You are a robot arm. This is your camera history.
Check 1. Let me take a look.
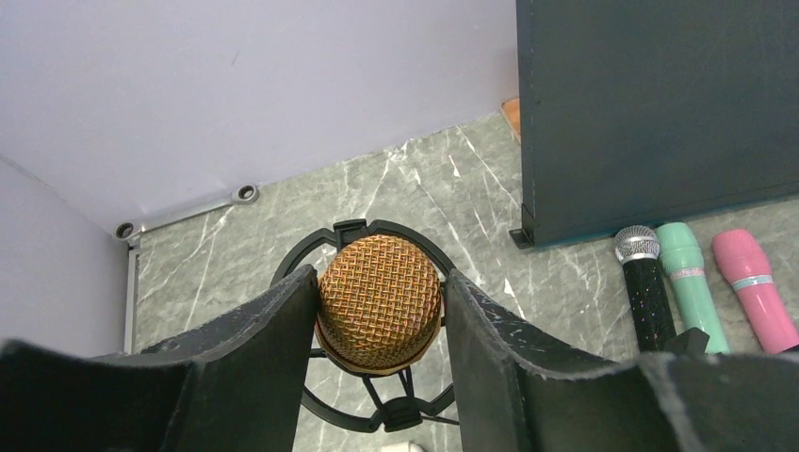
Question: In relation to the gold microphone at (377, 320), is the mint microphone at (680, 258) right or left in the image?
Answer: Right.

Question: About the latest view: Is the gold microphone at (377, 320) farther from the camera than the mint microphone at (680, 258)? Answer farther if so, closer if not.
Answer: Closer.

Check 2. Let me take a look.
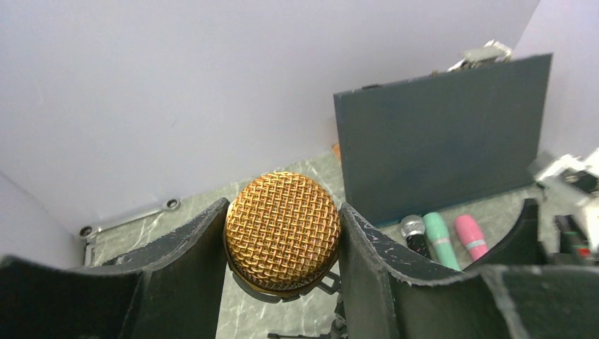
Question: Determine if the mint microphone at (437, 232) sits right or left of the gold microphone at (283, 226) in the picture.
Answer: Right.

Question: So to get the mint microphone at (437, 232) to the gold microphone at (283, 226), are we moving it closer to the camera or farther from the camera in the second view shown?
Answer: Closer.

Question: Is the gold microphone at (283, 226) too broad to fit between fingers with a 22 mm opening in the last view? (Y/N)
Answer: Y.

